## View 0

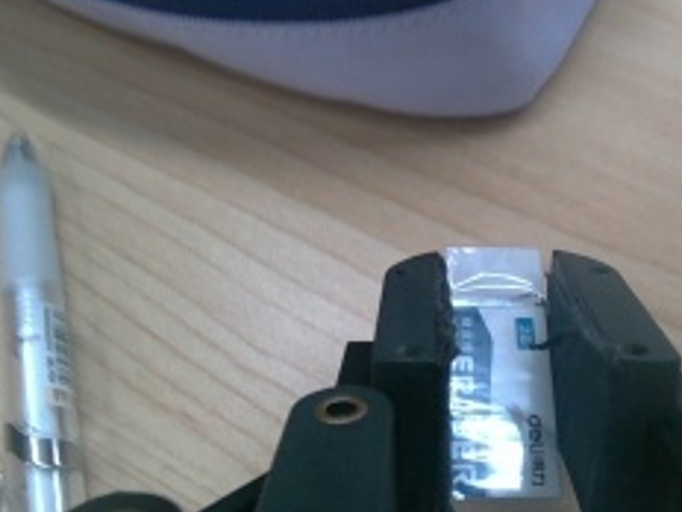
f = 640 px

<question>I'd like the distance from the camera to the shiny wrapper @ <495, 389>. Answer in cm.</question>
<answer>Looks like 8.7 centimeters.</answer>
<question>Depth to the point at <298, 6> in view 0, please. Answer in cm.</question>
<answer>Depth: 13.1 centimeters.</answer>
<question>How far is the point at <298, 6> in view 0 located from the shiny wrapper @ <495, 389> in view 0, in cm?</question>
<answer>The distance is about 8.7 centimeters.</answer>
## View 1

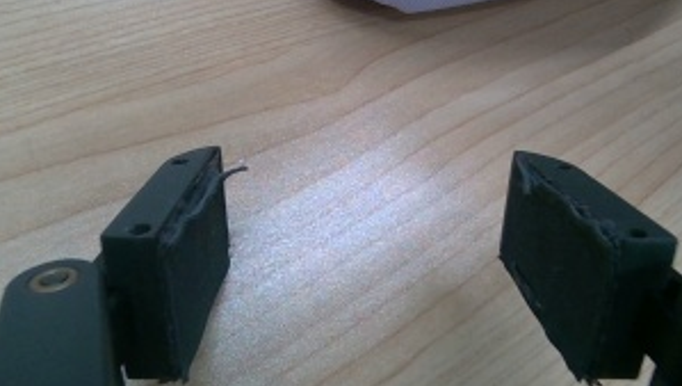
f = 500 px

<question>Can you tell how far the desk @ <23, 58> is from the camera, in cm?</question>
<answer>Maybe 11.7 centimeters.</answer>
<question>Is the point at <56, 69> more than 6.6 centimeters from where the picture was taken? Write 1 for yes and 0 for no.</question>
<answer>1</answer>
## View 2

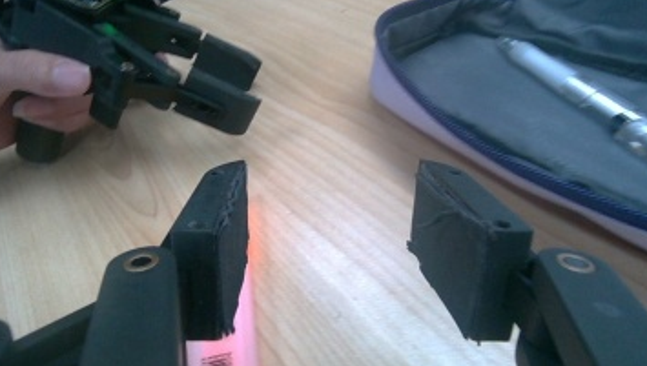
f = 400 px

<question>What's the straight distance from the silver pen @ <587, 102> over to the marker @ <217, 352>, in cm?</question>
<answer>Around 20.0 centimeters, point to point.</answer>
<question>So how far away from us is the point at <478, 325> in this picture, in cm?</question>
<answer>It's roughly 7.7 centimeters from the lens.</answer>
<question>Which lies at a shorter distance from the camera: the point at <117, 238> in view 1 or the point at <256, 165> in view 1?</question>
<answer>The point at <117, 238> in view 1 sits closer.</answer>
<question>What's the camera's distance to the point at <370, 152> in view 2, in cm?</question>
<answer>21.1 centimeters, roughly.</answer>
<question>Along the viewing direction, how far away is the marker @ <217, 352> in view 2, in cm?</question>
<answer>Roughly 13.7 centimeters from the viewpoint.</answer>
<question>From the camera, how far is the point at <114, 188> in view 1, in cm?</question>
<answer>It's roughly 10.7 centimeters from the lens.</answer>
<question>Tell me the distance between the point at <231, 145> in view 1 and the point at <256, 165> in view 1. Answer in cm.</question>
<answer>It's about 0.8 centimeters.</answer>
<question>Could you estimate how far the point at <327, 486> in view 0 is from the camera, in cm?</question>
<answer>Its depth is about 5.9 centimeters.</answer>
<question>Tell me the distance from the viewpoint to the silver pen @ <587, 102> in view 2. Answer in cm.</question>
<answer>19.7 centimeters or so.</answer>
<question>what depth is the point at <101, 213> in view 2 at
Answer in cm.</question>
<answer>About 20.8 centimeters.</answer>
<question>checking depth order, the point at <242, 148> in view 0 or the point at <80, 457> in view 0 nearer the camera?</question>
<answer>The point at <80, 457> in view 0, it seems.</answer>
